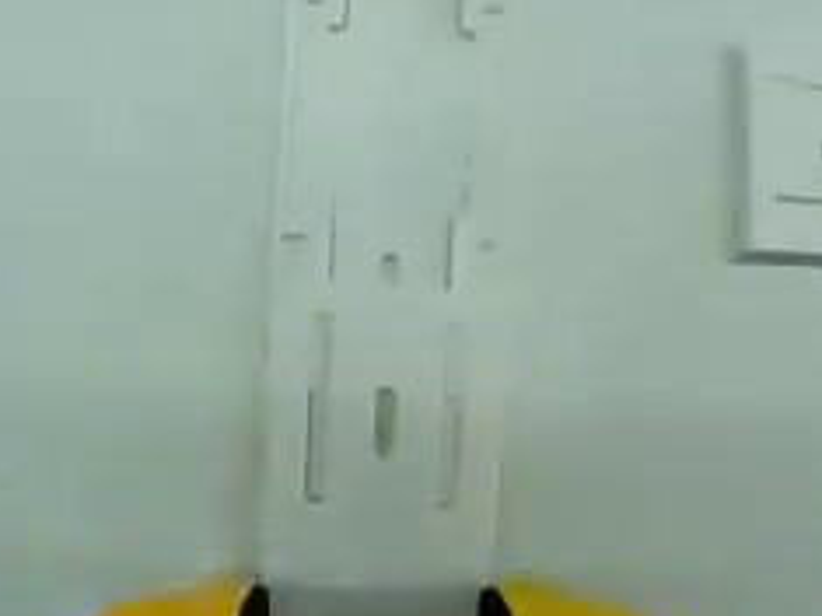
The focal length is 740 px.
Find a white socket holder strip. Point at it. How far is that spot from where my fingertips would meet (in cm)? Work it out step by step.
Where the fingertips would meet: at (341, 519), depth ≈ 12.4 cm
White socket holder strip: at (383, 439), depth ≈ 12.2 cm
Forward = object depth − fingertip depth = 12.2 − 12.4 = -0.2 cm
Right of the fingertips ≈ 0.7 cm
Down from the fingertips ≈ -1.6 cm
Distance = √(forward² + right² + down²) = √((-0.2)² + 0.7² + (-1.6)²) = 1.8 cm
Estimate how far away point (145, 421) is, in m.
0.123
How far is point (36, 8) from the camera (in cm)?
12.6
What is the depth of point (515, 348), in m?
0.122
